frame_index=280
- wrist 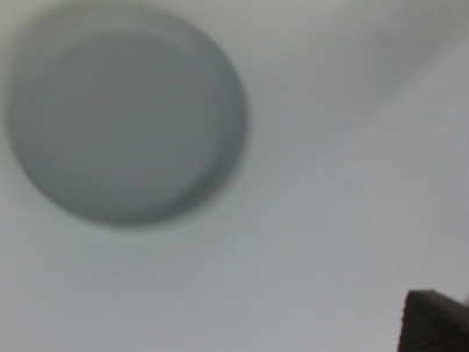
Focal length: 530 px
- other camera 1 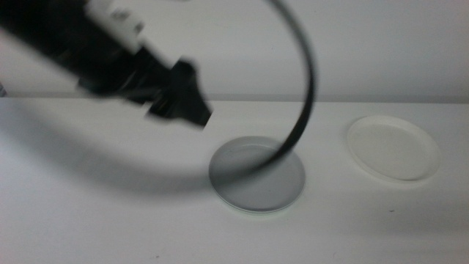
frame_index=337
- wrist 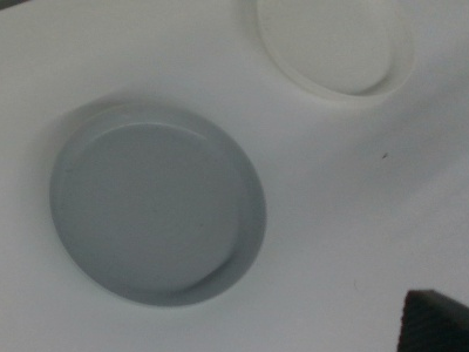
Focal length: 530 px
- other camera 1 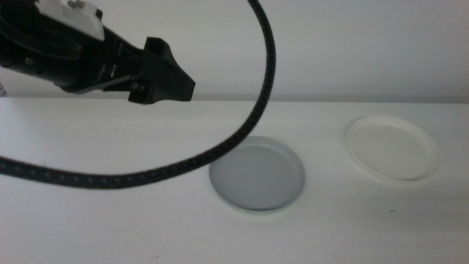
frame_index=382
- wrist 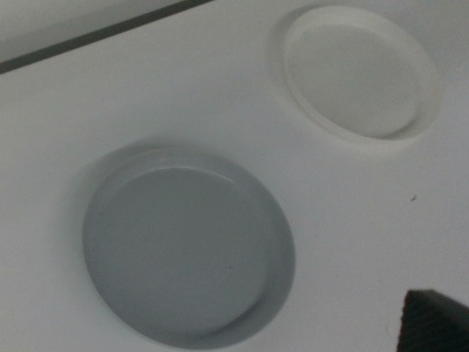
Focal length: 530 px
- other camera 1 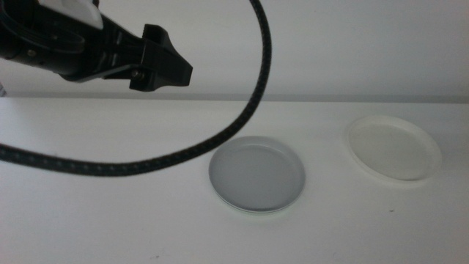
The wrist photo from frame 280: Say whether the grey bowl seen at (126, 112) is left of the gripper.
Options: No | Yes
Yes
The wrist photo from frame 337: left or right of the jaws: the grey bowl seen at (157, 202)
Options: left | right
left
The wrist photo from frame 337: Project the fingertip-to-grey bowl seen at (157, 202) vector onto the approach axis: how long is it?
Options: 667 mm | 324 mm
324 mm
